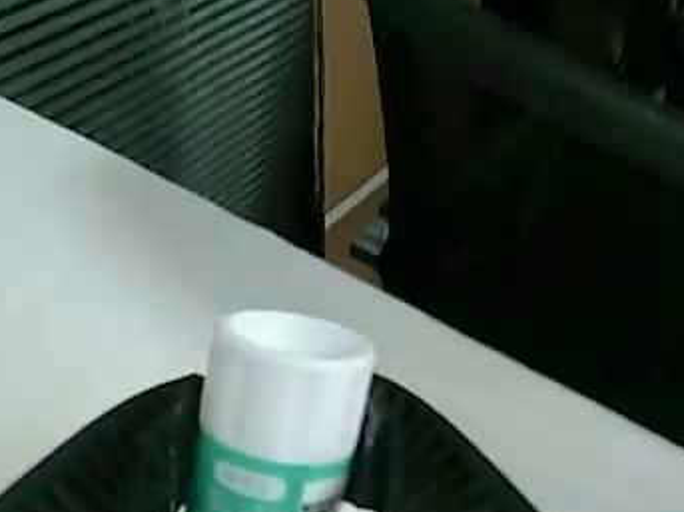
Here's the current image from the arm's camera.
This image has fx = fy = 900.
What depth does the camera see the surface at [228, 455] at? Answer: 12.4 centimetres
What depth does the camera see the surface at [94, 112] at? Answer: 96.7 centimetres
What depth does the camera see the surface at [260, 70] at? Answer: 117.5 centimetres
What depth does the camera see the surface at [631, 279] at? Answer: 51.7 centimetres
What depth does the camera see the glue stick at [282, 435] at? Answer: 12.3 centimetres
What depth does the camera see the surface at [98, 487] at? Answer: 10.7 centimetres
